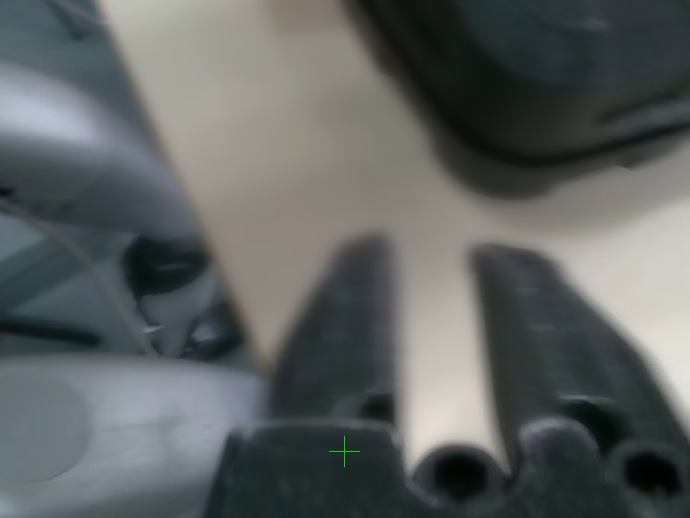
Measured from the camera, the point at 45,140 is 45.4 centimeters away.
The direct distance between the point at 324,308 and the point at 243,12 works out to 18.6 centimeters.
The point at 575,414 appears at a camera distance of 6.9 centimeters.
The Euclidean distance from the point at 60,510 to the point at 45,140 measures 25.5 centimeters.
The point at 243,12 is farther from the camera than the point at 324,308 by 15.4 centimeters.
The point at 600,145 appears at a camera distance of 18.5 centimeters.
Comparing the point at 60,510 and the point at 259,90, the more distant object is the point at 60,510.
